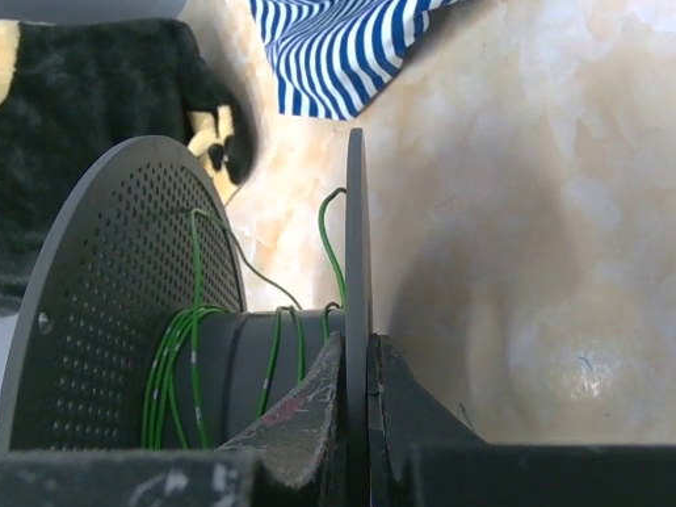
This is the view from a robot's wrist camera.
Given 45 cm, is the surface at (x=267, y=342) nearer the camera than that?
Yes
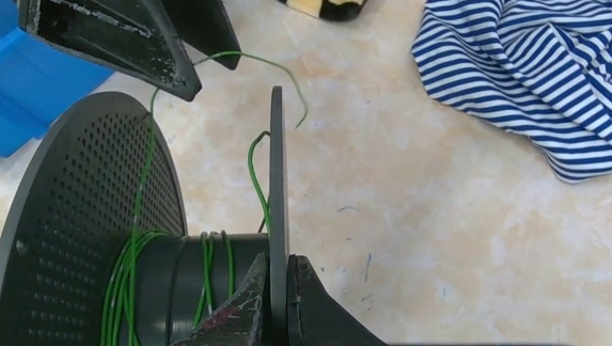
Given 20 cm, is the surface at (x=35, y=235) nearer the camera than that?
Yes
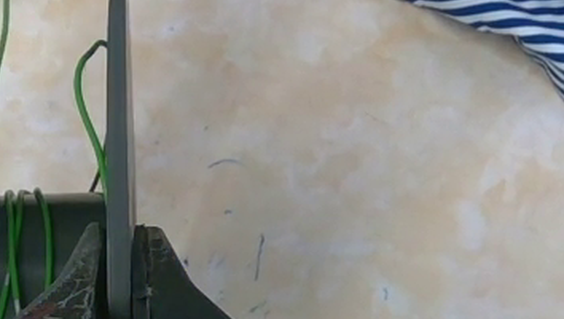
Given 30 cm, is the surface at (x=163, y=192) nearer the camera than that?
No
